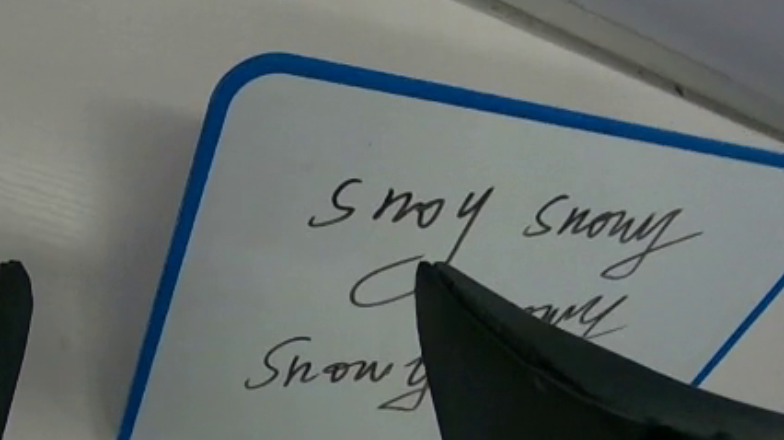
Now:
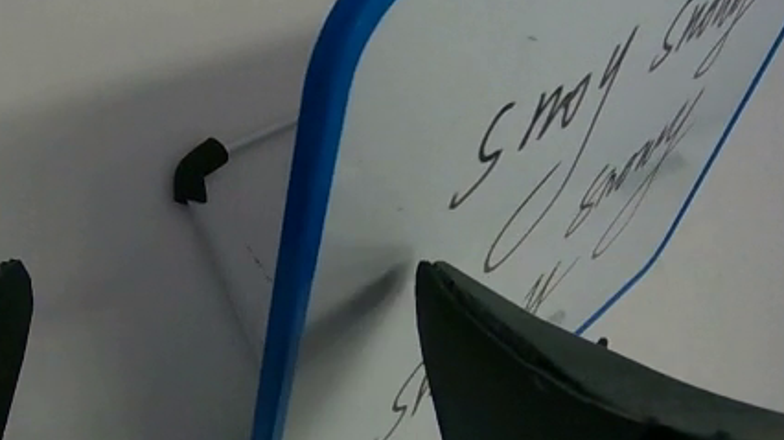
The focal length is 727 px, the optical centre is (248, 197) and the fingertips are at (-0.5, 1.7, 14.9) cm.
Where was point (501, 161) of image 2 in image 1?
[355, 216]
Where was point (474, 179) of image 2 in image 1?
[330, 215]
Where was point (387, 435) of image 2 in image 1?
[262, 384]
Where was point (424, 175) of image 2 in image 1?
[285, 189]
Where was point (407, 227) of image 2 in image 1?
[272, 220]
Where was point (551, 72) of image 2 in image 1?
[394, 176]
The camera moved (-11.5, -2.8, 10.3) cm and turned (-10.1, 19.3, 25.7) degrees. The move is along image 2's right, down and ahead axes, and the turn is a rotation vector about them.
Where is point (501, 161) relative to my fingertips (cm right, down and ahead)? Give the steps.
Same point in image 1: (355, 216)
Lens distortion: small
With the camera's turn undone = (355, 216) rotated by (10.1, -19.3, -25.7) degrees = (83, 96)
Disparity in x = 83 - 501 = -418 px
Pixels from centre = 83 - 248 = -165 px
Depth = (focal length * move right - pixels from centre * move ahead) / disparity = (727 * (-11.5) - (-165) * 10.3) / (-418) = (-8360.5 - (-1699.5)) / (-418) = -6661 / (-418) = 15.9 cm
Right of the camera = (x - centre x) * depth / focal length = (501 - 248) * 15.9 / 727 = 5.5 cm
Down from the camera = (y - centre y) * depth / focal length = (161 - 197) * 15.9 / 727 = -0.8 cm
Offset = (right, down, depth) - fingertips = (5.5, -0.8, 15.9) - (-0.5, 1.7, 14.9) = (6.0, -2.5, 1.0) cm
If I closed now, would that point be between the fingertips? no
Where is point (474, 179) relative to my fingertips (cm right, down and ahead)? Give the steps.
Same point in image 1: (330, 215)
Lens distortion: small
With the camera's turn undone = (330, 215) rotated by (10.1, -19.3, -25.7) degrees = (59, 105)
Disparity in x = 59 - 474 = -415 px
Pixels from centre = 59 - 248 = -189 px
Depth = (focal length * move right - pixels from centre * move ahead) / disparity = (727 * (-11.5) - (-189) * 10.3) / (-415) = (-8360.5 - (-1946.7)) / (-415) = -6413.8 / (-415) = 15.5 cm
Right of the camera = (x - centre x) * depth / focal length = (474 - 248) * 15.5 / 727 = 4.8 cm
Down from the camera = (y - centre y) * depth / focal length = (179 - 197) * 15.5 / 727 = -0.4 cm
Offset = (right, down, depth) - fingertips = (4.8, -0.4, 15.5) - (-0.5, 1.7, 14.9) = (5.3, -2.1, 0.6) cm
If I closed now, would that point be between the fingertips? no
